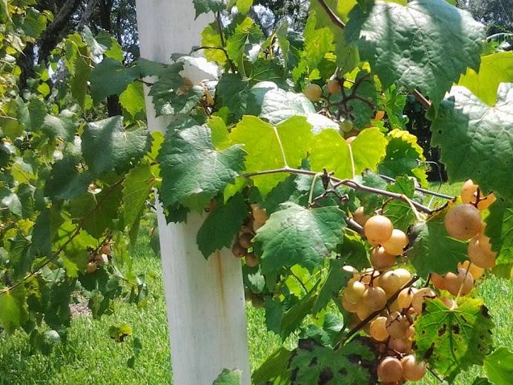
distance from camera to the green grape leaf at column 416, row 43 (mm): 493
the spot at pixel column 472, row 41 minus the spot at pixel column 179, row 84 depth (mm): -250
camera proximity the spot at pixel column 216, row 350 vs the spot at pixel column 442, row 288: spot at pixel column 442, row 288
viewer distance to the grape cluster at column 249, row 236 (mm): 768
